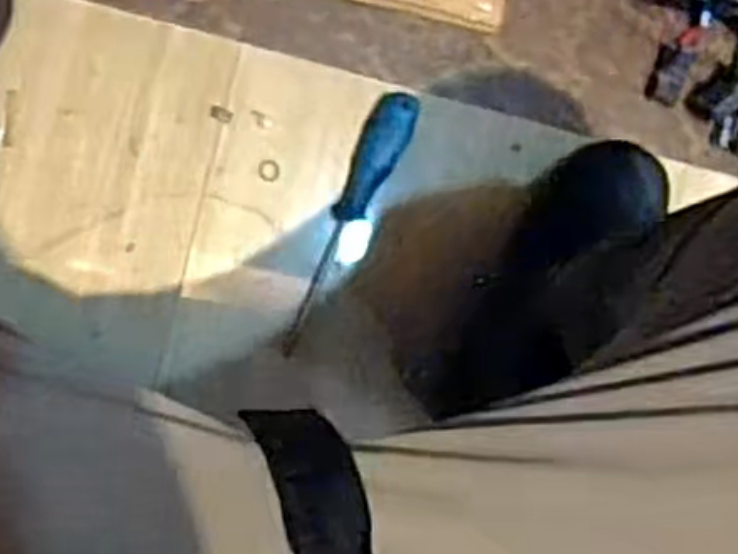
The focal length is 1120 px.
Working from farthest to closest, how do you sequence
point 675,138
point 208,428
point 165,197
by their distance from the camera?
point 675,138 > point 165,197 > point 208,428

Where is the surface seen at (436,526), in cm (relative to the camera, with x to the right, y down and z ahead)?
(2.4, 9.1, 42.4)

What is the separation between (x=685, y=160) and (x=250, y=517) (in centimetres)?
56.8

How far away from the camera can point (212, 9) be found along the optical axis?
2.568 feet

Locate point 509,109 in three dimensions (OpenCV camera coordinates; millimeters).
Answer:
(102, -123, 829)

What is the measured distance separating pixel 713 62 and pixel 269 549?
609 millimetres

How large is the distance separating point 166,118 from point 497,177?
23.8 cm

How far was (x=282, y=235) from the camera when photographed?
0.791 metres

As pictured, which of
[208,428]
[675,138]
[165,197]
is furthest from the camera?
[675,138]

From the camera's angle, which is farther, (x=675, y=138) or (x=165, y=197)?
(x=675, y=138)

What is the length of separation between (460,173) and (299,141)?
11.6 cm

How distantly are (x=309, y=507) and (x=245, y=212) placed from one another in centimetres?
42.0

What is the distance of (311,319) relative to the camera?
0.791 metres

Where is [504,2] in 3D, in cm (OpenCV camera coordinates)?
(9.8, -20.1, 82.0)

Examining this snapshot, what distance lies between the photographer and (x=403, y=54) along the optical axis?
804 millimetres

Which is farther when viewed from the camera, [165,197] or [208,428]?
[165,197]

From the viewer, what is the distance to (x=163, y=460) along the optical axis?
1.267 ft

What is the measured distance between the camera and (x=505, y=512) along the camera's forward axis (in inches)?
16.85

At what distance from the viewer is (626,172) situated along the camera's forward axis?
819 millimetres

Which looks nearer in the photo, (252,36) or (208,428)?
(208,428)

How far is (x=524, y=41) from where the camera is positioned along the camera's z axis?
2.703ft

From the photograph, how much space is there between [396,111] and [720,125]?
0.250 m

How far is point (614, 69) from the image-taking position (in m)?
0.842
